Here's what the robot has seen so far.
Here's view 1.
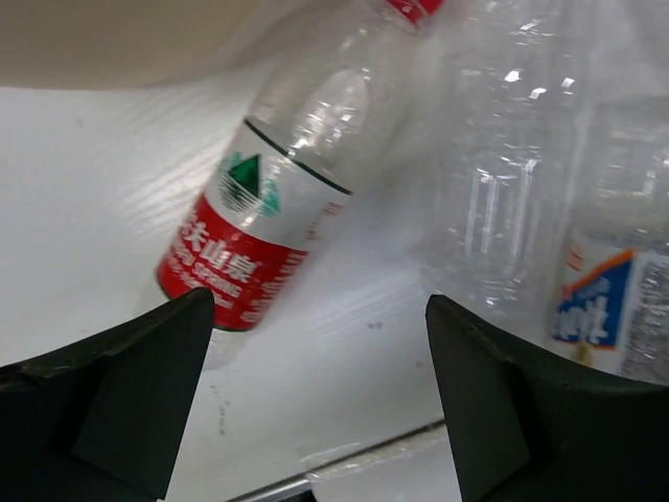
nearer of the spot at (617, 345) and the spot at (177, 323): The spot at (177, 323)
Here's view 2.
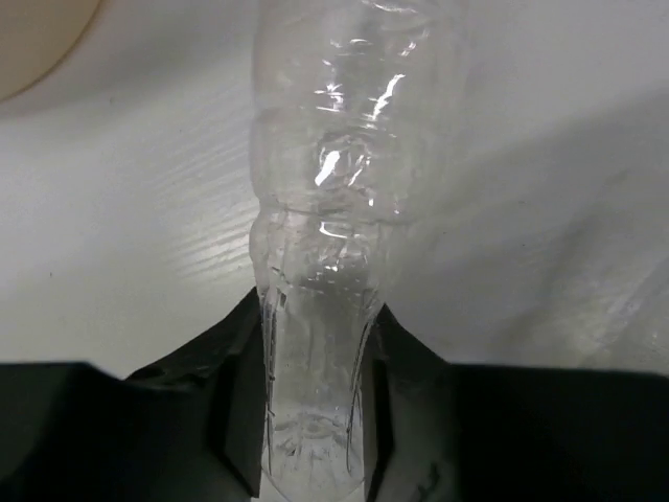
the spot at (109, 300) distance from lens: 7.7 inches
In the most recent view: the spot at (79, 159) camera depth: 7.5 inches
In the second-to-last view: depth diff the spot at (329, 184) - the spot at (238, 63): -1.5 inches
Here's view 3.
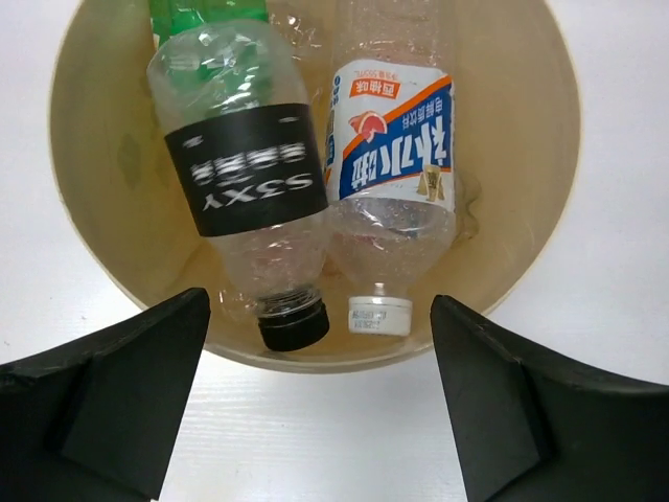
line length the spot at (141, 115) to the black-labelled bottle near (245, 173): 5.0 inches
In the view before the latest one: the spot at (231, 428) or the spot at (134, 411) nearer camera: The spot at (134, 411)
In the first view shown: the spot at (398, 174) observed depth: 9.2 inches
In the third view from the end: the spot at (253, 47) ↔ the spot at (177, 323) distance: 6.5 inches
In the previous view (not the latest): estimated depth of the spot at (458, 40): 6.0 inches
